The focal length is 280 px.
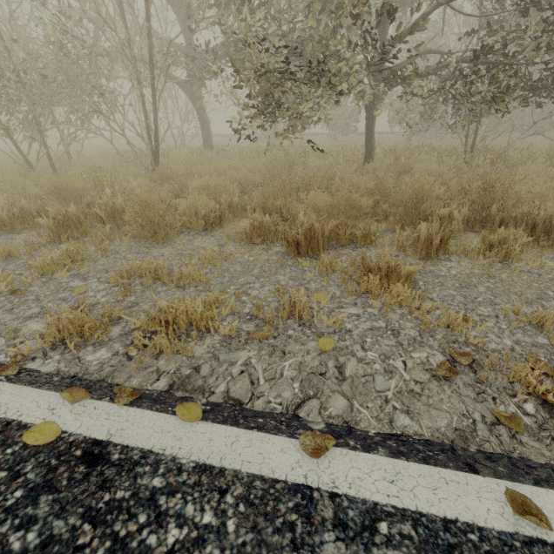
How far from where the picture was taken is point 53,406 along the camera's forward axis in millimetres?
1255

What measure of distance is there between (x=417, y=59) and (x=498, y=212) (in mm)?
16238

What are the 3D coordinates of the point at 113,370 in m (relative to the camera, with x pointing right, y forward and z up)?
(-0.93, 1.59, -0.53)

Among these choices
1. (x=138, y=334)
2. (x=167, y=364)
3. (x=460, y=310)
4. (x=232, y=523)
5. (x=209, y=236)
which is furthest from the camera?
(x=209, y=236)

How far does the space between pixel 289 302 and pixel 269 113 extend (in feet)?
16.6

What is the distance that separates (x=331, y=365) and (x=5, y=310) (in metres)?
2.56

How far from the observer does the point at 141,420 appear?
1189 mm

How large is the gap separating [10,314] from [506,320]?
146 inches

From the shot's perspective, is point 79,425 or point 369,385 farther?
point 369,385

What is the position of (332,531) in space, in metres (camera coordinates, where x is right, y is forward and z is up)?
(0.17, 0.84, -0.77)

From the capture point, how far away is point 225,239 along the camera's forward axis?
357 cm

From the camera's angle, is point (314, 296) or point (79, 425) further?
point (314, 296)

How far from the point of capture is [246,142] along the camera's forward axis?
2141 cm

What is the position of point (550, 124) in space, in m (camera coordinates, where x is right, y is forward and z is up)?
(5.37, 5.46, 2.98)

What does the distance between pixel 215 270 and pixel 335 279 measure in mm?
1177

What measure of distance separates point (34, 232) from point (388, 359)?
4828mm

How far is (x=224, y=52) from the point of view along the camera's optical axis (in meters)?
8.95

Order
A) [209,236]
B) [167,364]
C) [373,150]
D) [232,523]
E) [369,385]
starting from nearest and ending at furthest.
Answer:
[232,523], [369,385], [167,364], [209,236], [373,150]

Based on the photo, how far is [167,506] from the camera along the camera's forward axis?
901 mm

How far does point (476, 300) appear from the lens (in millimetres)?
2220

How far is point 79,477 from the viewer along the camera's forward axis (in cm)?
98

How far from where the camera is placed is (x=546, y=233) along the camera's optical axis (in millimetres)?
3251

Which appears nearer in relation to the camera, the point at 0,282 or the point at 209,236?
the point at 0,282
